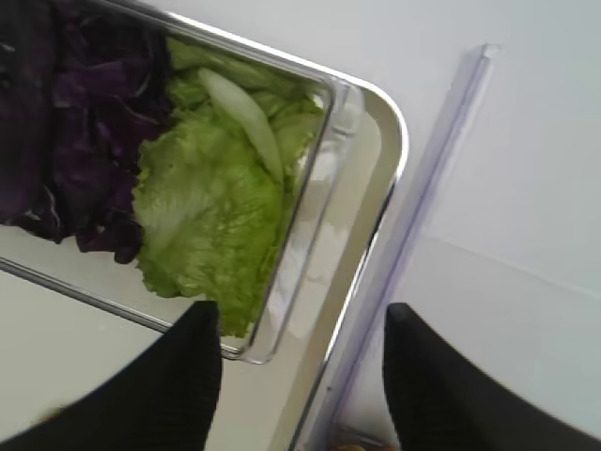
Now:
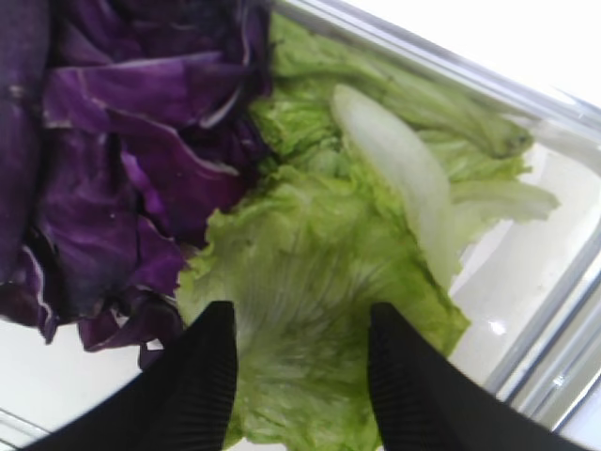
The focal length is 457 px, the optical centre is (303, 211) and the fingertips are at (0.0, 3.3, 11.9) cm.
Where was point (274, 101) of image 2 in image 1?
[176, 83]
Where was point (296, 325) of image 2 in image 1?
[201, 212]
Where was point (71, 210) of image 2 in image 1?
[70, 159]
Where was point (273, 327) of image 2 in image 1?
[189, 216]
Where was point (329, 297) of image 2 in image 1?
[216, 191]
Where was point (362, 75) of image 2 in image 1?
[214, 63]
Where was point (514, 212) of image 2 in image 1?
[308, 132]
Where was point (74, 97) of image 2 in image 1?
[69, 87]
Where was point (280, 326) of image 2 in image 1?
[192, 215]
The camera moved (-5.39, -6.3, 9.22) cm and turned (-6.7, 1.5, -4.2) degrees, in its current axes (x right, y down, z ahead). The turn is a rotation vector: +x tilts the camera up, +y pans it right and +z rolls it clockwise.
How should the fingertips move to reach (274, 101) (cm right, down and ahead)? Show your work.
Match in image 1: (176, 83)
Lens distortion: small
Corrected for the turn = (176, 83) rotated by (6.7, -1.5, 4.2) degrees = (170, 12)
Disparity in x = 170 - 274 = -104 px
Pixels from centre = 170 - 303 = -133 px
Depth = (focal length × move right - pixels from centre × move ahead) / disparity = (457 × (-5.39) - (-133) × 9.22) / (-104) = (-2463.23 - (-1226.26)) / (-104) = -1236.97 / (-104) = 11.9 cm
Right of the camera = (x - centre x) × depth / focal length = (274 - 303) × 11.9 / 457 = -0.8 cm
Down from the camera = (y - centre y) × depth / focal length = (101 - 211) × 11.9 / 457 = -2.9 cm
Offset = (right, down, depth) - fingertips = (-0.8, -2.9, 11.9) - (0.0, 3.3, 11.9) = (-0.8, -6.2, 0.0) cm
Would closing now pinch that exact spot? no
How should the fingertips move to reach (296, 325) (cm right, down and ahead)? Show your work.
Match in image 1: (201, 212)
Lens distortion: small
Corrected for the turn = (201, 212) rotated by (6.7, -1.5, 4.2) degrees = (190, 150)
Disparity in y = 150 - 325 = -175 px
Pixels from centre = 150 - 211 = -61 px
Depth = (focal length × move down - pixels from centre × move ahead) / disparity = (457 × (-6.3) - (-61) × 9.22) / (-175) = (-2879.1 - (-562.42)) / (-175) = -2316.68 / (-175) = 13.2 cm
Right of the camera = (x - centre x) × depth / focal length = (296 - 303) × 13.2 / 457 = -0.2 cm
Down from the camera = (y - centre y) × depth / focal length = (325 - 211) × 13.2 / 457 = 3.3 cm
Offset = (right, down, depth) - fingertips = (-0.2, 3.3, 13.2) - (0.0, 3.3, 11.9) = (-0.2, 0.0, 1.3) cm
Would closing now pinch that exact spot? maybe
